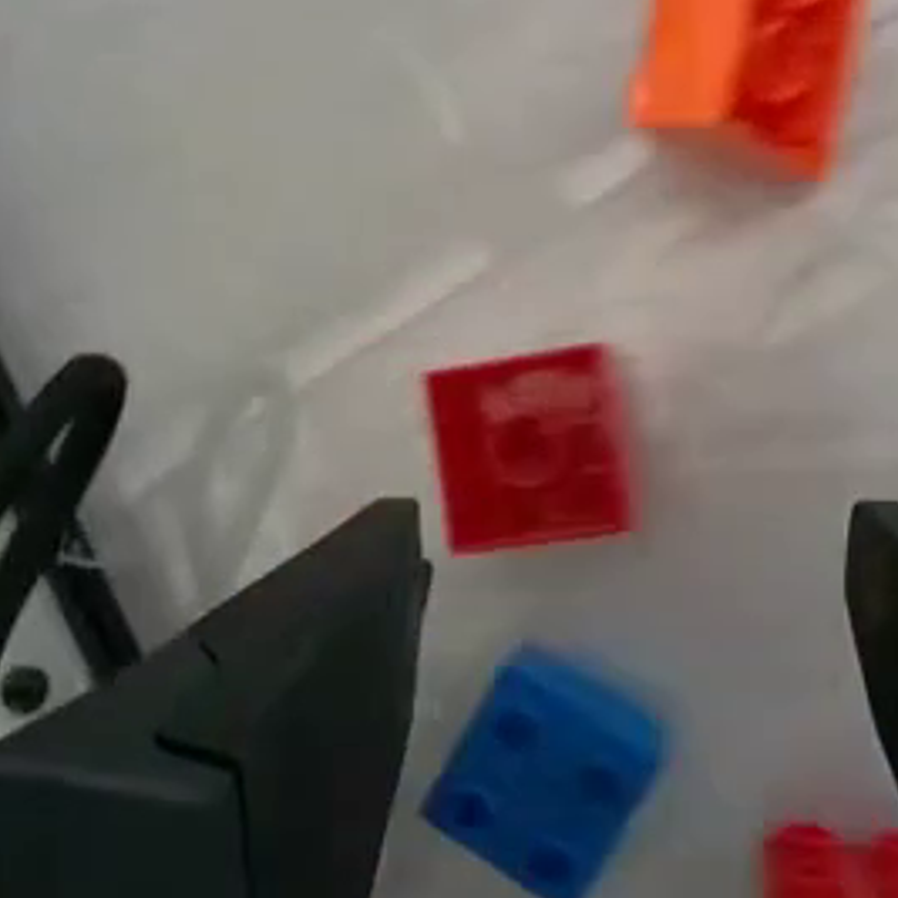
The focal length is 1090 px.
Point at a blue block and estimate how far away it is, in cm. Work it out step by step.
Location: (546, 755)
Opposite edges: (492, 866), (605, 679)
Size in the image = √((605 − 492)² + (866 − 679)²) = 218 px
Physical size ≈ 3.7 cm
Distance from the camera = focal length × physical size / size in the image = 1090 × 3.7 / 218 = 18.5 cm
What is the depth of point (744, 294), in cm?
20.0
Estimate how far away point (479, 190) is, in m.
0.211
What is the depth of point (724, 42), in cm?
16.9
